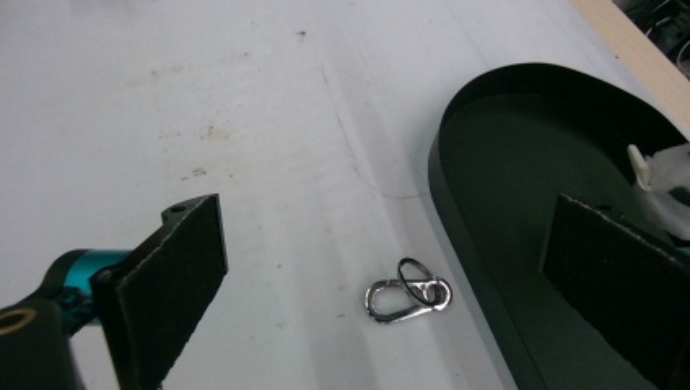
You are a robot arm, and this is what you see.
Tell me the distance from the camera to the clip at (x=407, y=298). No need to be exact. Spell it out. twenty centimetres
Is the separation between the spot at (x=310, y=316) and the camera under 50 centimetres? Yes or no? yes
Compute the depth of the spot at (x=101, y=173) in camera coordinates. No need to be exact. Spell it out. twenty-three centimetres
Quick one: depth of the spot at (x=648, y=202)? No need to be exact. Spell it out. eighteen centimetres
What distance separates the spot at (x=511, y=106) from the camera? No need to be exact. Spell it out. twenty-six centimetres
